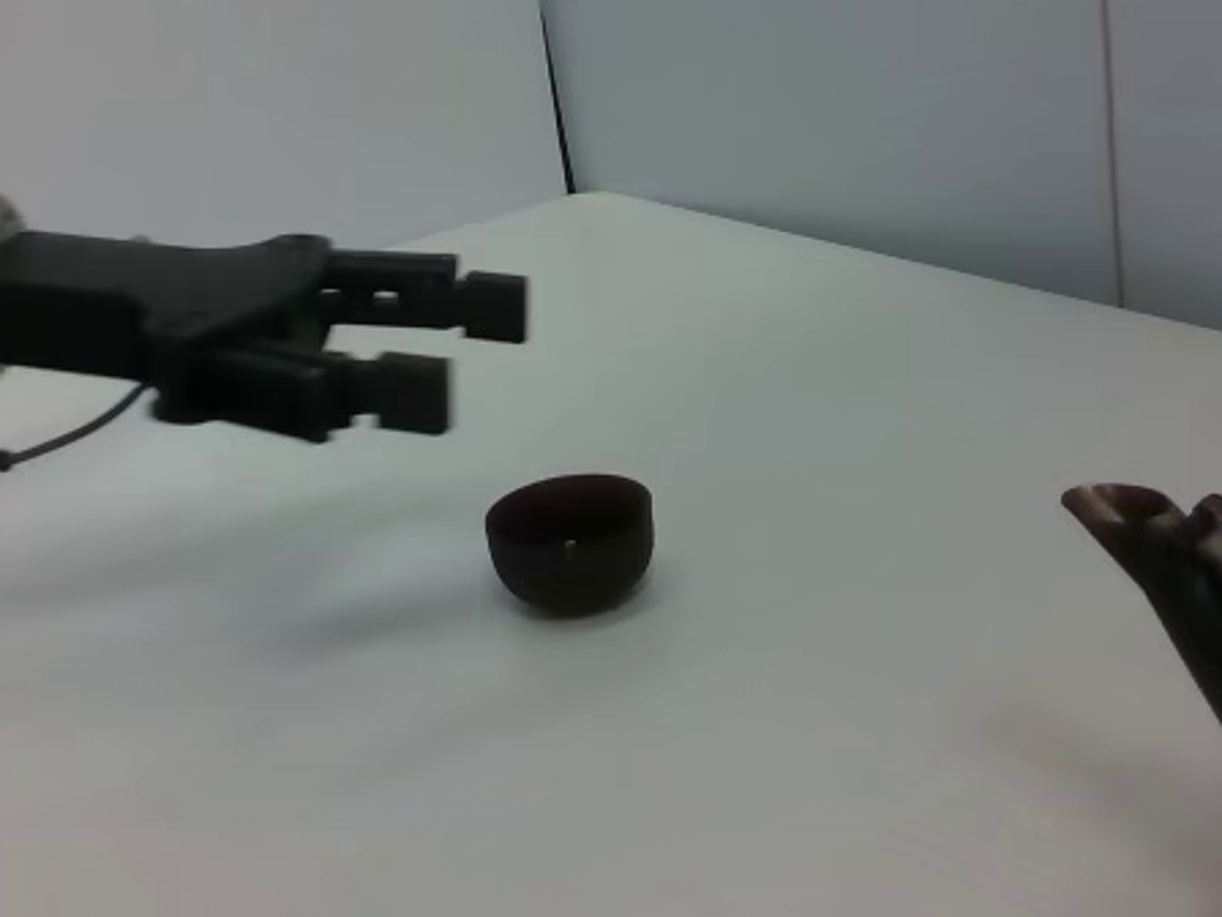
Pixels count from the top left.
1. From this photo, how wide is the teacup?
The physical width of the teacup comes out to 49mm.
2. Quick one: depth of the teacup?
Relative to the camera, the teacup sits at a depth of 507mm.
